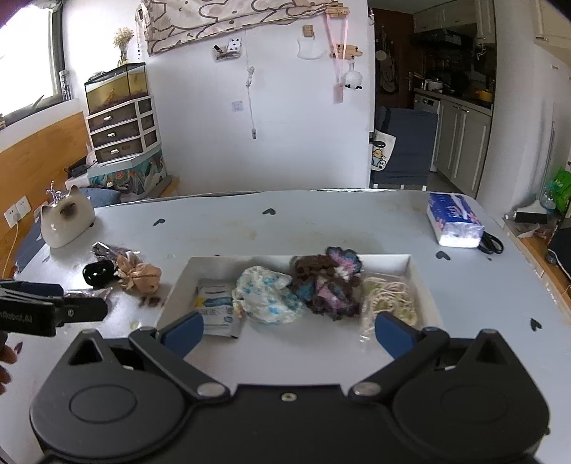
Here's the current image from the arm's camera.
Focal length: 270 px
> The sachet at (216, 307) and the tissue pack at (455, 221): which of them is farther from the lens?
The tissue pack is further away.
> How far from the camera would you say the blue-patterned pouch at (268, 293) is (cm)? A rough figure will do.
Estimated at 31 centimetres.
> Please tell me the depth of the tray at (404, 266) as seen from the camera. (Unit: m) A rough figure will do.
Depth: 0.35 metres.
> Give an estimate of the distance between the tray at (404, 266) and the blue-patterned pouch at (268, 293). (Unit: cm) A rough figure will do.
Just about 20 centimetres.
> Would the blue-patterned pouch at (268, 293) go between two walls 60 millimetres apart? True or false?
false
